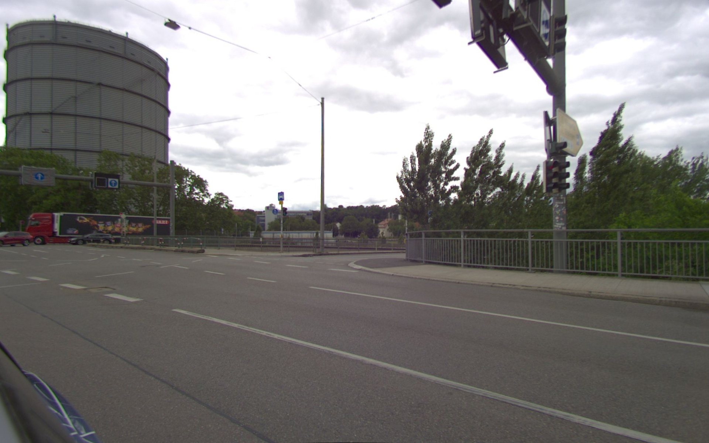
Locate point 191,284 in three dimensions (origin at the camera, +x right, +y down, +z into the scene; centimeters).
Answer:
(-455, 179, 1062)

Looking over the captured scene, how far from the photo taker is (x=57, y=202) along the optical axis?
5287 centimetres

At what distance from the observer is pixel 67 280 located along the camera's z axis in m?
11.7

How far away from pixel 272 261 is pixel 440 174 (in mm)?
9592

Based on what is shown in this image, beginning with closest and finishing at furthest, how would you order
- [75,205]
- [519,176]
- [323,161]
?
[519,176] → [323,161] → [75,205]

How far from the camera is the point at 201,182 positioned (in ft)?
213

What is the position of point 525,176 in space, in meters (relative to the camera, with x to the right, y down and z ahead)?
(12.25, -2.97, 25.62)

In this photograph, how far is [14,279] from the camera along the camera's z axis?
12209mm

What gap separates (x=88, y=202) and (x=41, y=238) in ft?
49.9

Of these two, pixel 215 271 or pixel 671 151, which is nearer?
pixel 215 271

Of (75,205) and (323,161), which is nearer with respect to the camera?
(323,161)

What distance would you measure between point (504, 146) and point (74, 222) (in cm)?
5094

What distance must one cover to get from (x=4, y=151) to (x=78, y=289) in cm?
7643

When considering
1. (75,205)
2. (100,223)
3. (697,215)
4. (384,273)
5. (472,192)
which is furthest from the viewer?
(75,205)

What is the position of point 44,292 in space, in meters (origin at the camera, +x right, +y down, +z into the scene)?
(-7.67, 1.78, 9.26)

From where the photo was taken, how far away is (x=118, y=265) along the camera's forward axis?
55.5 ft

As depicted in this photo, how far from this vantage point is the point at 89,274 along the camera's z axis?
13.4m

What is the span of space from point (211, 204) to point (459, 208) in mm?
57211

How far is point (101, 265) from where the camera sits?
17.1 metres

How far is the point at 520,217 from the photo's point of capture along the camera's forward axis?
25.9m

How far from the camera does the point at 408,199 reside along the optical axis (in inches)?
681

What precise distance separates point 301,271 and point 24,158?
77263mm

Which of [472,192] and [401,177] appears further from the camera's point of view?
[472,192]
